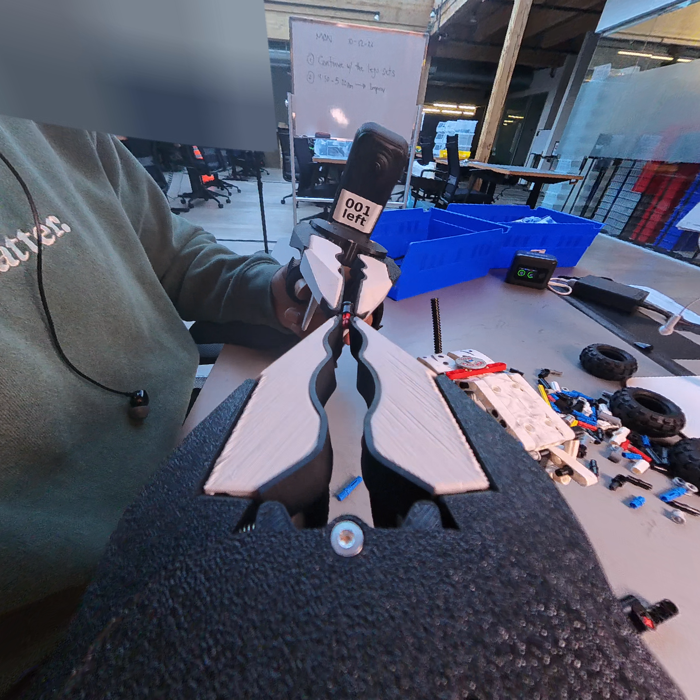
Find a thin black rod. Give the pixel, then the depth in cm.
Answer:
[435, 326], 27.2 cm

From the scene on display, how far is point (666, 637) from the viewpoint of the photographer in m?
0.168

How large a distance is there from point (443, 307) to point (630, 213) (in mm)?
5398

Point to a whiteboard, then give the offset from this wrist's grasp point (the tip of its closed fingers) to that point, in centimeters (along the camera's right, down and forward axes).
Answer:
(356, 79), offset (4.3, -181.9, 183.9)

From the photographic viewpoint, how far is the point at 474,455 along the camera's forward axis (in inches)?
2.79

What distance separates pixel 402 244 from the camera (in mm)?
701

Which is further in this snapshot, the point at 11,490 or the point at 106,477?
the point at 106,477

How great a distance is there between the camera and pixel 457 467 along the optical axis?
6.8cm

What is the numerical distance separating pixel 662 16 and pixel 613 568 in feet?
21.421

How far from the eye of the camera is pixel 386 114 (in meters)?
2.125

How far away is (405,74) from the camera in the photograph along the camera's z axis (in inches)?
79.01

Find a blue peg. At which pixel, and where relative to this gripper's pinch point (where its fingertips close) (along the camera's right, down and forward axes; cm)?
(349, 487), offset (0.0, 12.0, 7.2)

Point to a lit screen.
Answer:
[529, 272]

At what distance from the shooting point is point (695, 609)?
0.587 ft

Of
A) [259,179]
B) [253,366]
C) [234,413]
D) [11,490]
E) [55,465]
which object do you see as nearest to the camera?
[234,413]

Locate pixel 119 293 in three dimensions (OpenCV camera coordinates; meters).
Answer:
(-0.189, -0.046, 0.241)

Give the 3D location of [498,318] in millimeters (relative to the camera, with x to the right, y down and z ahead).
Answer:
(243, -52, 479)

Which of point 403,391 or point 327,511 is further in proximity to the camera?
point 327,511

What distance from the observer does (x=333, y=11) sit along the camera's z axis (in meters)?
4.981

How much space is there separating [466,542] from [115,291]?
0.293 meters

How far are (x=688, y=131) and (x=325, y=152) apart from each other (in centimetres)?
408.3
